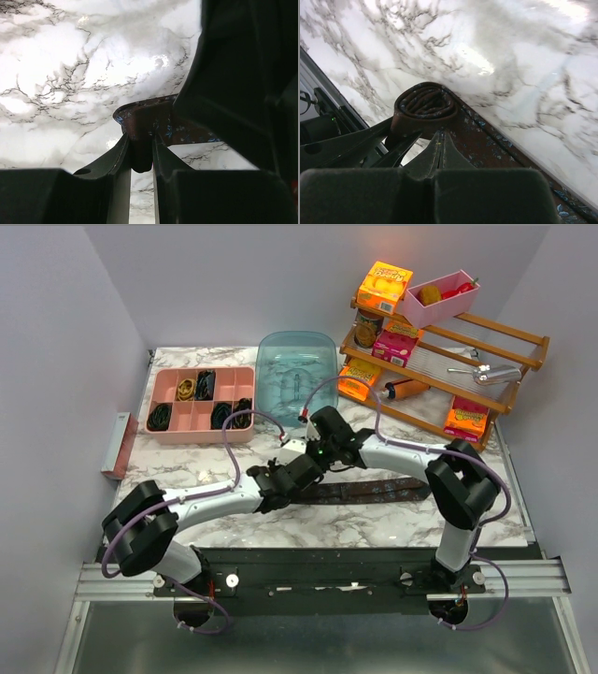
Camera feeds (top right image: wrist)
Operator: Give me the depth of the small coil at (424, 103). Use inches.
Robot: Approximately 6.5 in
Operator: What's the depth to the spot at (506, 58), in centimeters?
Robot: Approximately 15.2 cm
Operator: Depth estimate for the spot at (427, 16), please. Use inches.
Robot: Approximately 7.3 in
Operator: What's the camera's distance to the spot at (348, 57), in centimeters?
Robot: Approximately 29.7 cm
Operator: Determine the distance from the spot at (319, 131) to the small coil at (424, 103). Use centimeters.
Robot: Approximately 29.5 cm
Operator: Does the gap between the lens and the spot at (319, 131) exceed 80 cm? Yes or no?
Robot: No
